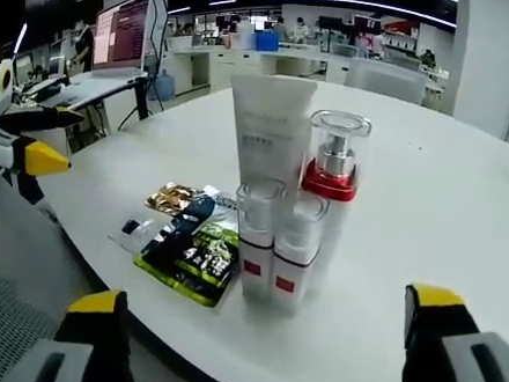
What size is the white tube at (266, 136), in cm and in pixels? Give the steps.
Actual size ≈ 6.9 cm
Opposite edges: (261, 176), (274, 76)
Apparent size = √((274 − 261)² + (176 − 76)²) = 101 px
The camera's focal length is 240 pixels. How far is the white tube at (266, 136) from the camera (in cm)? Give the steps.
Distance = focal length × actual size ÷ apparent size = 240 × 6.9 ÷ 101 = 16.4 cm
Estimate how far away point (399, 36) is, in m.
3.798
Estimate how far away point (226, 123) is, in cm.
58.0
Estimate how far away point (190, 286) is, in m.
0.219
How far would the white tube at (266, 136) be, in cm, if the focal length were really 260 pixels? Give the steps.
Distance = focal length × actual size ÷ apparent size = 260 × 6.9 ÷ 101 = 17.8 cm
